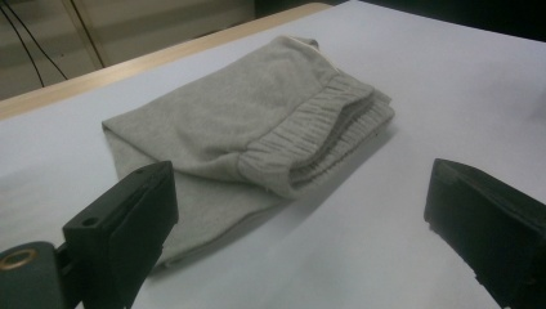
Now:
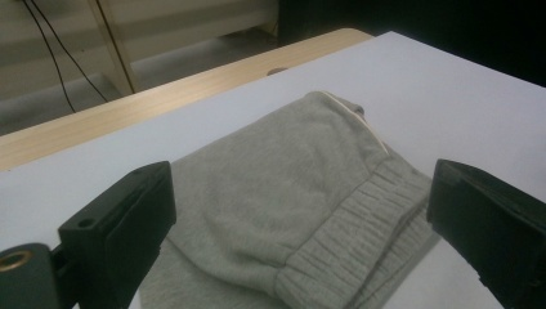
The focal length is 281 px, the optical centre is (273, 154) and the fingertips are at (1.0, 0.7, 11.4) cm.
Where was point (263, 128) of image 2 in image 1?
[231, 70]
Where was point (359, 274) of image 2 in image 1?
[310, 149]
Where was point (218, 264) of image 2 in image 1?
[190, 163]
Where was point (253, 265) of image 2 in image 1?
[219, 157]
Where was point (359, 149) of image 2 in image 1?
[314, 71]
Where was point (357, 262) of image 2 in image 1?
[308, 142]
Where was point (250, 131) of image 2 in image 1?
[219, 74]
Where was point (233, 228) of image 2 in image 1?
[202, 133]
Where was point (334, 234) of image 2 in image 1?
[289, 128]
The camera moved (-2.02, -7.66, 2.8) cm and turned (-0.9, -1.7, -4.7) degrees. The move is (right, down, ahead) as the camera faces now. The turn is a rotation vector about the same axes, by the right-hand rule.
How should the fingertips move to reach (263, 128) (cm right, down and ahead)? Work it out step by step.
Match in image 1: (231, 70)
Lens distortion: small
Corrected for the turn = (231, 70) rotated by (0.9, 1.7, 4.7) degrees = (246, 63)
Parallax in y = 63 - 128 = -65 px
Pixels from centre = 63 - 154 = -91 px
Depth = (focal length * move down - pixels from centre * move ahead) / parallax = (281 * (-7.66) - (-91) * 2.8) / (-65) = (-2152.46 - (-254.8)) / (-65) = -1897.66 / (-65) = 29.2 cm
Right of the camera = (x - centre x) * depth / focal length = (263 - 273) * 29.2 / 281 = -1.0 cm
Down from the camera = (y - centre y) * depth / focal length = (128 - 154) * 29.2 / 281 = -2.7 cm
From the fingertips = (right, down, depth) - fingertips = (-1.0, -2.7, 29.2) - (1.0, 0.7, 11.4) = (-2.0, -3.4, 17.8) cm
Between the fingers? no
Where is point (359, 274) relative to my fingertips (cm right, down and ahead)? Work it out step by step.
Match in image 1: (310, 149)
Lens distortion: small
Corrected for the turn = (310, 149) rotated by (0.9, 1.7, 4.7) degrees = (319, 148)
Parallax in y = 148 - 274 = -126 px
Pixels from centre = 148 - 154 = -6 px
Depth = (focal length * move down - pixels from centre * move ahead) / parallax = (281 * (-7.66) - (-6) * 2.8) / (-126) = (-2152.46 - (-16.8)) / (-126) = -2135.66 / (-126) = 16.9 cm
Right of the camera: about 5.3 cm
Down from the camera: about 7.3 cm
From the fingertips = (right, down, depth) - fingertips = (5.3, 7.3, 16.9) - (1.0, 0.7, 11.4) = (4.3, 6.6, 5.5) cm
Between the fingers? no
